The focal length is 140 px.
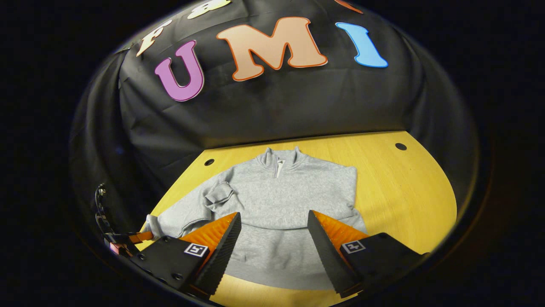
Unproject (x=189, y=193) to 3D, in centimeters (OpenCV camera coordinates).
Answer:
(-32.8, 16.4, 44.4)

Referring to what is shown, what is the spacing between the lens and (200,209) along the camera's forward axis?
1.097 feet

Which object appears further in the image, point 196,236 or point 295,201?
point 295,201

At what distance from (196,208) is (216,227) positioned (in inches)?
12.71

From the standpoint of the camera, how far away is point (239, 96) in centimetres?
50.0

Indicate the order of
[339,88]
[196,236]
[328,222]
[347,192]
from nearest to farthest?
[196,236] → [328,222] → [347,192] → [339,88]

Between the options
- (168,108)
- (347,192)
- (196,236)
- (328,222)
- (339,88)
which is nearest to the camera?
(196,236)

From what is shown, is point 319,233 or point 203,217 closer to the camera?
point 319,233

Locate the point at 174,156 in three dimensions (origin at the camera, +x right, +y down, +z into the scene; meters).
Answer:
(-0.605, -0.004, 0.683)

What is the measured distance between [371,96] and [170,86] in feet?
2.995

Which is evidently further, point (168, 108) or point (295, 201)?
point (168, 108)

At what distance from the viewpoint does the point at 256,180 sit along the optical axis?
438mm

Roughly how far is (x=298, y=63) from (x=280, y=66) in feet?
0.231

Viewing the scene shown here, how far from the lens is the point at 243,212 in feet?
1.049

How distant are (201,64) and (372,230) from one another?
0.839 metres

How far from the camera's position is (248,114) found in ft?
1.807

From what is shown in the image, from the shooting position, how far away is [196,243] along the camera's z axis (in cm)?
7.3

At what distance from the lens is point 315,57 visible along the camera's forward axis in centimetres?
36.8

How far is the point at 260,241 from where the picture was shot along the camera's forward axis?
0.249 m

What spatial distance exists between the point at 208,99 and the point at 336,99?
1.763ft

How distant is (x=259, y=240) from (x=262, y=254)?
4.2 cm

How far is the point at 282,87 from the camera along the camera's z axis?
0.468m

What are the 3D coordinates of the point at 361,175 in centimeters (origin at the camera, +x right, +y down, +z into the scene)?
(26.1, 6.2, 34.1)
